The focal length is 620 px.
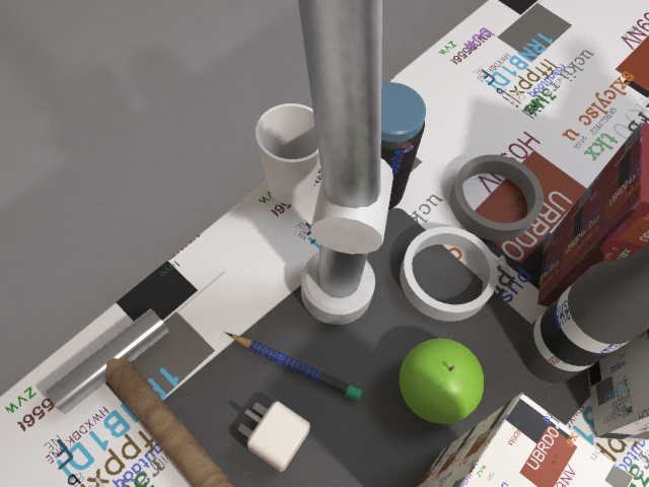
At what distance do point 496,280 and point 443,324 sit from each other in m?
0.066

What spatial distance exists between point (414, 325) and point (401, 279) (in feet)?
0.155

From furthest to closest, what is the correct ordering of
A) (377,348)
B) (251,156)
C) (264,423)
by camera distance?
(251,156) > (377,348) > (264,423)

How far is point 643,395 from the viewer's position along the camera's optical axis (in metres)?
0.486

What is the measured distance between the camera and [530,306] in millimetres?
613

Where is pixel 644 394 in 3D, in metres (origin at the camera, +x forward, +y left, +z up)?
(0.484, -0.250, -0.117)

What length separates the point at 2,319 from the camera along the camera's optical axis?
145.0 centimetres

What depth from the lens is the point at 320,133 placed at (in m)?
0.366

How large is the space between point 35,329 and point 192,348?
1.031m

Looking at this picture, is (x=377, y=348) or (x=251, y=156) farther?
(x=251, y=156)

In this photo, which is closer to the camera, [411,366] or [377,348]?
[411,366]

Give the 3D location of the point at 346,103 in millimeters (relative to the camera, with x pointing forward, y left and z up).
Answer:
(331, -12, 74)

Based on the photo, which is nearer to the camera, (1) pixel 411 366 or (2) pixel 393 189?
(1) pixel 411 366

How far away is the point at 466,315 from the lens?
1.941 ft

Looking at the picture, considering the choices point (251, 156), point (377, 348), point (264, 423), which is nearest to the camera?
point (264, 423)

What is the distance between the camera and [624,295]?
1.427 feet

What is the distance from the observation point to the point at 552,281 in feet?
1.921

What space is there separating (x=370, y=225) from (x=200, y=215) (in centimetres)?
123.3

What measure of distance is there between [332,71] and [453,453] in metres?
0.298

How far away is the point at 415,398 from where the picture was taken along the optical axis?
516 mm

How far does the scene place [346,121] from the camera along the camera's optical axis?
0.344 meters

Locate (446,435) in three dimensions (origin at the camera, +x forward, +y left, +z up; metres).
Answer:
(0.550, -0.108, -0.170)

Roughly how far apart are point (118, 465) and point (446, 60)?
57.1 cm
